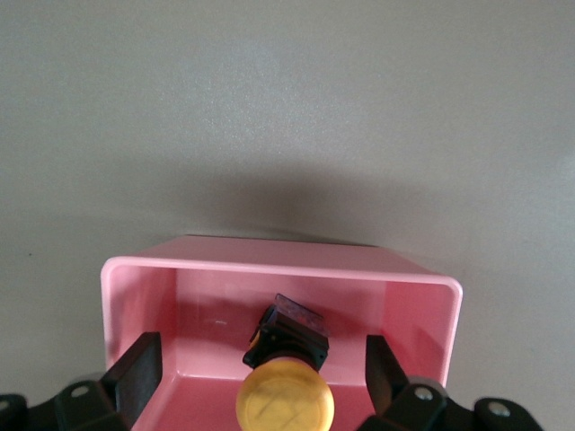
Work out how far the yellow button located at (285, 405) is from the camera's viewpoint. Answer in cm.
Roughly 13.4 centimetres.

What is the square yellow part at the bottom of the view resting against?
The yellow part is round, not square, and it is against a black object.

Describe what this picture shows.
A black gripper is positioned over a pink bin on a grey surface, with a black object topped by a round yellow part inside the bin.

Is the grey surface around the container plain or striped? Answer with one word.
Plain

